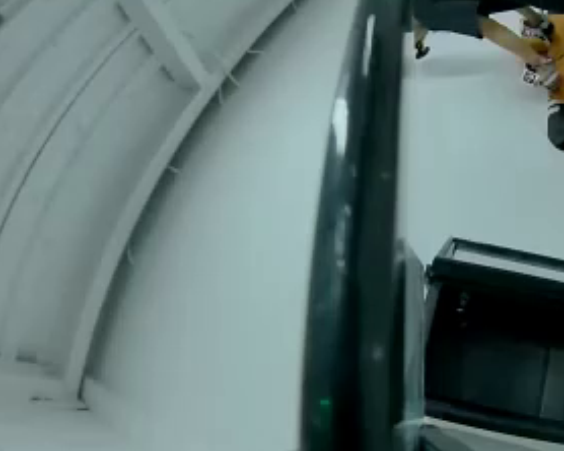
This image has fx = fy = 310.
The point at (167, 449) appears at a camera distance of 126.6 centimeters.
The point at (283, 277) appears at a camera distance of 133.0 centimeters.
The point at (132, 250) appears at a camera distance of 188.0 centimeters.
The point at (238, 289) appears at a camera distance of 141.4 centimeters.
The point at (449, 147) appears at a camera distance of 124.6 centimeters.
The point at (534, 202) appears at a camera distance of 96.1 centimeters.
